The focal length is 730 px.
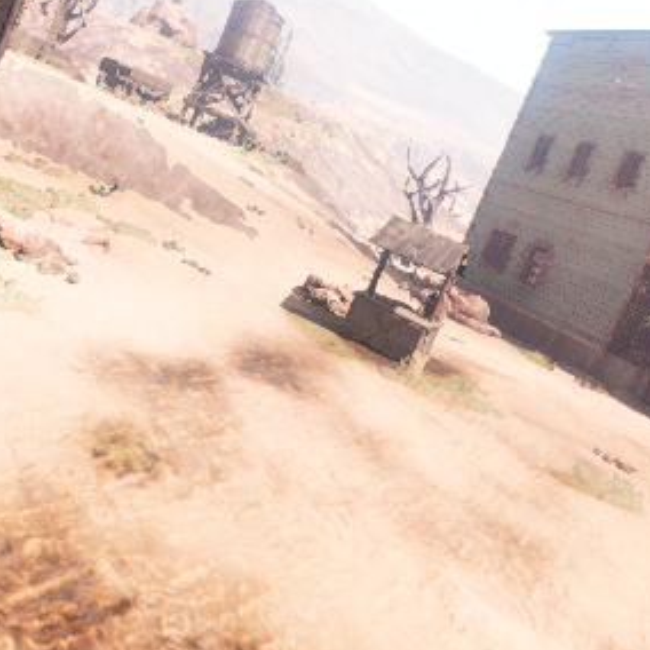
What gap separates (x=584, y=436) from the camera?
1341cm

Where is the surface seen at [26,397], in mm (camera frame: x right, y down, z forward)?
(-2397, 546, 5829)

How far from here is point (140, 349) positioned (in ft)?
26.6

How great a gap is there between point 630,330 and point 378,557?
770 inches

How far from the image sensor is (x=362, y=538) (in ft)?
20.0

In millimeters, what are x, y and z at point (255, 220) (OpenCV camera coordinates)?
(-2025, -3045, 20501)

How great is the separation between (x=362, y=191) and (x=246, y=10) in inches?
761

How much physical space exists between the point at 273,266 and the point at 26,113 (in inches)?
312

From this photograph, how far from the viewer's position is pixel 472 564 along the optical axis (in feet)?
21.5

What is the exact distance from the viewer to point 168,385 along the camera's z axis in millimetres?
7414

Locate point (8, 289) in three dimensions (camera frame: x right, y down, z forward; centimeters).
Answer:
(-340, -41, 764)

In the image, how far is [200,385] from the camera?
25.6 feet

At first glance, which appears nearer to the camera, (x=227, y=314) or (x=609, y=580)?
(x=609, y=580)

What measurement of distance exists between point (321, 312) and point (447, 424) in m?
4.58

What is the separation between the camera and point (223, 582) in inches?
185

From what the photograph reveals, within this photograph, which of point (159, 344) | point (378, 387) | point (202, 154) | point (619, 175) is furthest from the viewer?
point (202, 154)

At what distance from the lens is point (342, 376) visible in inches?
423

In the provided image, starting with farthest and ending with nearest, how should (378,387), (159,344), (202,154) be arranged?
(202,154) → (378,387) → (159,344)

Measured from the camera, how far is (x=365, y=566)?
18.7 ft

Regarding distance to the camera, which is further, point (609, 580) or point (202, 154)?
point (202, 154)

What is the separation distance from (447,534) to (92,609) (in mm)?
3783

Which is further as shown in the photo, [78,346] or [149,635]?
[78,346]

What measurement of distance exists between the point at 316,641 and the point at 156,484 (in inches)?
64.4
